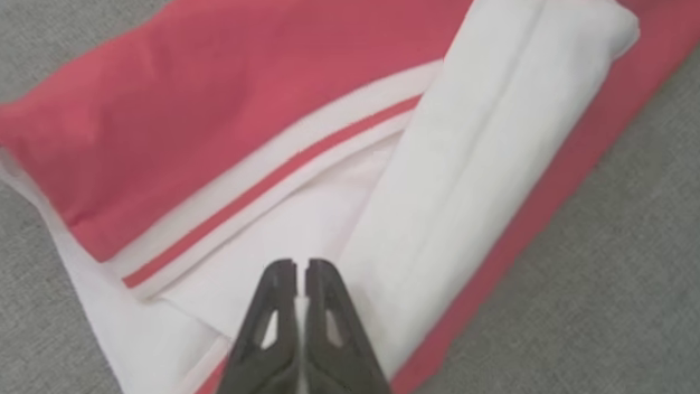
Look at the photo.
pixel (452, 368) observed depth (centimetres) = 16.5
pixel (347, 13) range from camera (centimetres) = 17.6
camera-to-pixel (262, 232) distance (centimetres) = 15.4
